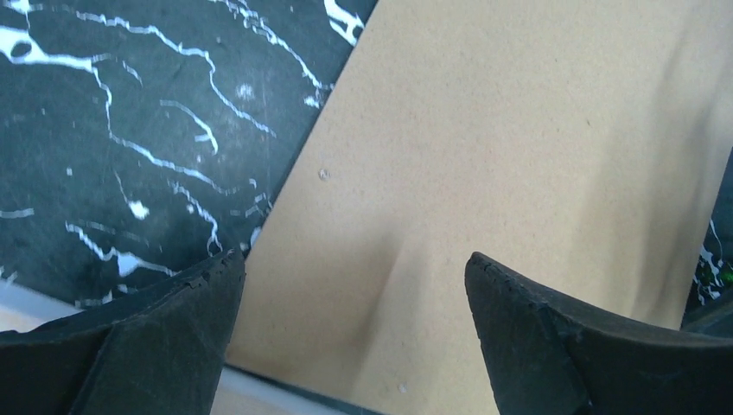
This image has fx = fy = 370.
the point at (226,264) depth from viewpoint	127 mm
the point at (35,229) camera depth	130 mm
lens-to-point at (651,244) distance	263 mm
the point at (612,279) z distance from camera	246 mm
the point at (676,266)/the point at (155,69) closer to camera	the point at (155,69)
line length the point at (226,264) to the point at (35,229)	70 mm
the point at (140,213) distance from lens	143 mm
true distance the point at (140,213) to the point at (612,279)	277 mm
